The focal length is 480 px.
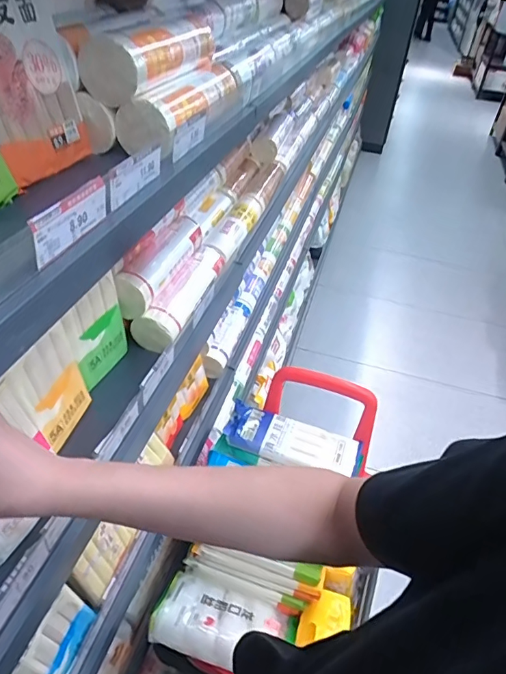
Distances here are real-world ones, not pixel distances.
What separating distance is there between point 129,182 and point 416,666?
0.439 metres

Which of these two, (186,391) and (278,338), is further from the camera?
(278,338)

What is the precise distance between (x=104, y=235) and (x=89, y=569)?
0.508 m

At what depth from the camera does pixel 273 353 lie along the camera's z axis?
1963 mm

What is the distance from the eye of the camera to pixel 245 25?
104.1 cm

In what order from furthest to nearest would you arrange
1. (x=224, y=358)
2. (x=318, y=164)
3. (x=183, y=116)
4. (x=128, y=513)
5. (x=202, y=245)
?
(x=318, y=164)
(x=224, y=358)
(x=202, y=245)
(x=183, y=116)
(x=128, y=513)

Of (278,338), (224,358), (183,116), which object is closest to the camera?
(183,116)

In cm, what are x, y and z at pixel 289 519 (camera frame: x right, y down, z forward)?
(3.0, 15.2, 39.6)

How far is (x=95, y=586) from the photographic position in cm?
70.8

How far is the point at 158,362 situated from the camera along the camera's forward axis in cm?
69.5

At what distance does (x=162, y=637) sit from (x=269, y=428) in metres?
0.427

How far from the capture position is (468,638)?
8.80 inches

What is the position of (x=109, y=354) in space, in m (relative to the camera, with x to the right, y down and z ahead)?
(-0.214, 0.026, 0.714)

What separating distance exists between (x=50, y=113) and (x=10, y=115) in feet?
0.177

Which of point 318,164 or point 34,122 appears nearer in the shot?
point 34,122

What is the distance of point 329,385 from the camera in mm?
1005

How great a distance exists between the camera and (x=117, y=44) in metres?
0.492

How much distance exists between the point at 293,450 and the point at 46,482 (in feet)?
2.211

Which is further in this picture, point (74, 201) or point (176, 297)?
point (176, 297)

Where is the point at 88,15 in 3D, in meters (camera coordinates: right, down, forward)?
(-0.229, -0.448, 0.665)

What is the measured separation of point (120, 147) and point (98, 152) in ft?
0.094

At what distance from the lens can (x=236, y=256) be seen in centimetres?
99.4

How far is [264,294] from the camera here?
4.705ft
